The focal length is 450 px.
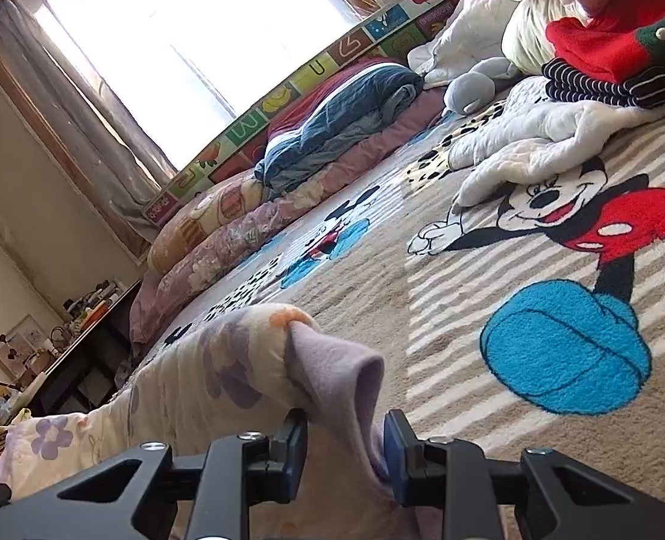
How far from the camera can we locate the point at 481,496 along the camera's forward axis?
0.221ft

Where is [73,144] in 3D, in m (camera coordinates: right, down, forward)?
(-1.184, -0.600, 1.770)

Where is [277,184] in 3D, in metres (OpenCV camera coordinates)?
(-0.167, -0.263, 1.350)

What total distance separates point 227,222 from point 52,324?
60.40 inches

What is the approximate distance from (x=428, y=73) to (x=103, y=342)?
2.129 m

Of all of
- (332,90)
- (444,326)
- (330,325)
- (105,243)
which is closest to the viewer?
(444,326)

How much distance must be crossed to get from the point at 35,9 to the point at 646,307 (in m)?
2.468

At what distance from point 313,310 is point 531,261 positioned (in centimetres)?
28.9

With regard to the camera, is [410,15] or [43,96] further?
[43,96]

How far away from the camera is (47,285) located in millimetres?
2234

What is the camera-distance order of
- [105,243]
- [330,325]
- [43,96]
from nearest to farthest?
[330,325], [43,96], [105,243]

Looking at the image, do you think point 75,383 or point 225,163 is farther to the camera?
point 75,383

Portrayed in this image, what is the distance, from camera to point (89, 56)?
172.1cm

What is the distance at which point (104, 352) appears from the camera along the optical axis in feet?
7.641

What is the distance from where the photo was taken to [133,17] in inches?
65.96

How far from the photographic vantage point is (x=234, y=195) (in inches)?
58.82

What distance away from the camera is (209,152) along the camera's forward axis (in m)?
1.790

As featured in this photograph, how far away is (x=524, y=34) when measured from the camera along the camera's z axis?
742mm

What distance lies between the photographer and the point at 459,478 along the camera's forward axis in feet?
0.245

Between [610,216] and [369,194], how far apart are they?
66.8cm

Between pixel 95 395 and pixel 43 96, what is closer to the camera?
pixel 43 96

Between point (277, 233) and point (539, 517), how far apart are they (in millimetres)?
1312

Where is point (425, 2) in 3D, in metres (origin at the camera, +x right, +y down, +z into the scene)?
(0.341, -1.023, 1.464)
